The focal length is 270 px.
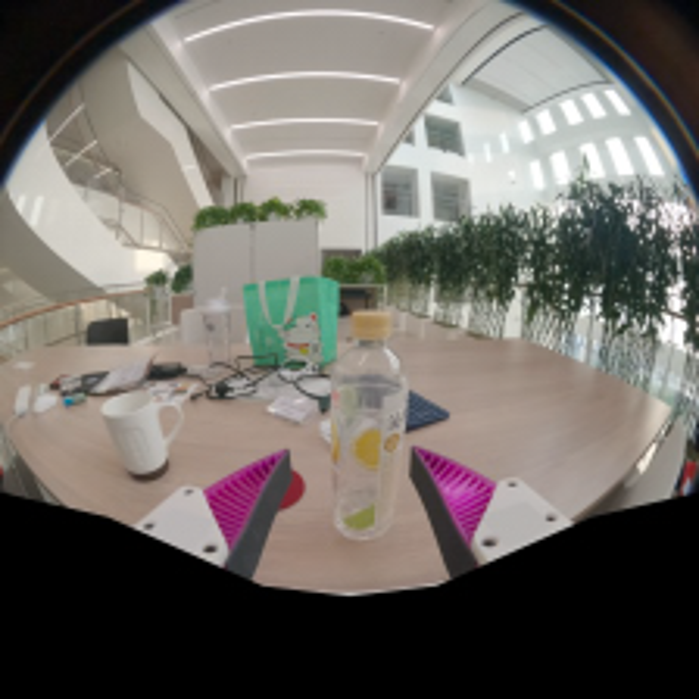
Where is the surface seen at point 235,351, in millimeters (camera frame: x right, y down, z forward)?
(-437, 10, 988)

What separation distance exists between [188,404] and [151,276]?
3.37 metres

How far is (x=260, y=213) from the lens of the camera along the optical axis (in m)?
2.86

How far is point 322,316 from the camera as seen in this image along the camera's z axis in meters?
0.76

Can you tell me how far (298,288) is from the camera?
72.0cm

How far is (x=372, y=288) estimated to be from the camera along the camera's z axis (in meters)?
3.23

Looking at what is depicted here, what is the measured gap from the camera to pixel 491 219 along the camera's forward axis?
2435 millimetres

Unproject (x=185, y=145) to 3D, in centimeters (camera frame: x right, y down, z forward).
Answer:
(-387.8, -480.7, 407.0)

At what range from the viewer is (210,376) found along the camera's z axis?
679 mm

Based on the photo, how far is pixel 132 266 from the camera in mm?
3680

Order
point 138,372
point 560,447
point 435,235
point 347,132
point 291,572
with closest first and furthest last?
1. point 291,572
2. point 560,447
3. point 138,372
4. point 435,235
5. point 347,132

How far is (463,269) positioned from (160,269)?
12.865ft

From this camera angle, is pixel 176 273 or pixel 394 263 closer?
pixel 176 273

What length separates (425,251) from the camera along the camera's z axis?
3.92 m

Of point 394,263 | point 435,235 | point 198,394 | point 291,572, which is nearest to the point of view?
point 291,572

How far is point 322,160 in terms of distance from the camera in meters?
6.23

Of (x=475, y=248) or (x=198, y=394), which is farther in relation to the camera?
(x=475, y=248)

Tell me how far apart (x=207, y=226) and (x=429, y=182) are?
5.43 meters

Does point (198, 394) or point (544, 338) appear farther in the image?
point (544, 338)

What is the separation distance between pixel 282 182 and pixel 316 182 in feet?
3.05

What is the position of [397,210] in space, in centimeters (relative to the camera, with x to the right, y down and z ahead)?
(122.5, -348.8, 623.8)

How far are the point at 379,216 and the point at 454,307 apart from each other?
4077 millimetres

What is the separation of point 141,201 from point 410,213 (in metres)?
6.21
